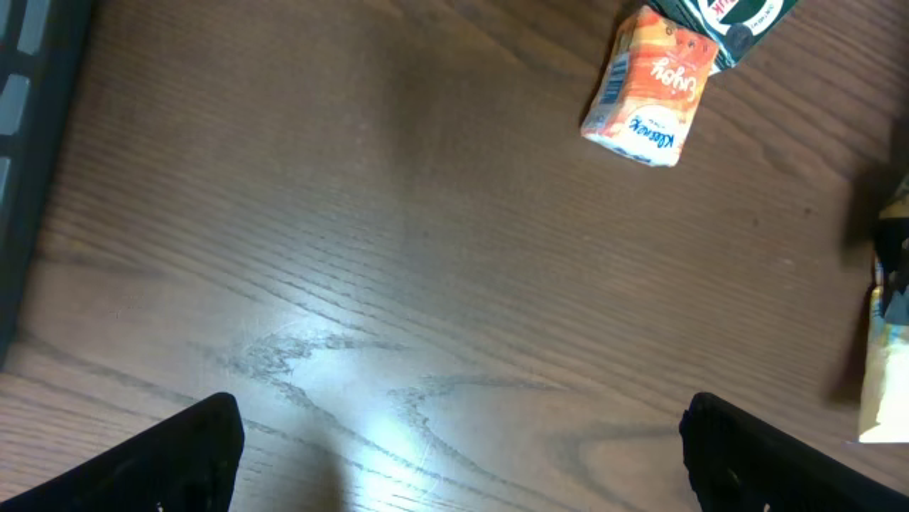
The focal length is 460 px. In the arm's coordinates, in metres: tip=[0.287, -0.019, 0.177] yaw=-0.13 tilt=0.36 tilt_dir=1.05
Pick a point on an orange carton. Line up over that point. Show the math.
Orange carton: at (639, 120)
Spot straight below the gripper: (410, 276)
Offset right in the image ≈ 0.123 m
Offset up in the image ≈ 0.091 m
Image right, in the arm's axes = (cos(yaw), sin(yaw)) = (cos(-0.13), sin(-0.13)) = (0.992, -0.130)
Image up, in the arm's axes = (-sin(yaw), cos(yaw)) = (0.130, 0.992)
Move = offset right × image right + offset up × image up = 0.123 × (0.992, -0.130) + 0.091 × (0.130, 0.992) = (0.134, 0.074) m
Target = tip + move = (0.287, -0.019) + (0.134, 0.074) = (0.421, 0.055) m
Distance to move = √(0.134² + 0.074²) = 0.153 m
Already lined up (within 0.02 m)? 0.153 ≥ 0.02, so no
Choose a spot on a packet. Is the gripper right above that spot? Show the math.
Packet: at (736, 22)
Spot straight below the gripper: (410, 276)
Offset right in the image ≈ 0.180 m
Offset up in the image ≈ 0.147 m
Image right, in the arm's axes = (cos(yaw), sin(yaw)) = (cos(-0.13), sin(-0.13)) = (0.992, -0.130)
Image up, in the arm's axes = (-sin(yaw), cos(yaw)) = (0.130, 0.992)
Move = offset right × image right + offset up × image up = 0.180 × (0.992, -0.130) + 0.147 × (0.130, 0.992) = (0.198, 0.122) m
Target = tip + move = (0.287, -0.019) + (0.198, 0.122) = (0.485, 0.103) m
Distance to move = √(0.198² + 0.122²) = 0.233 m
Lined up (within 0.02 m)? 0.233 ≥ 0.02, so no
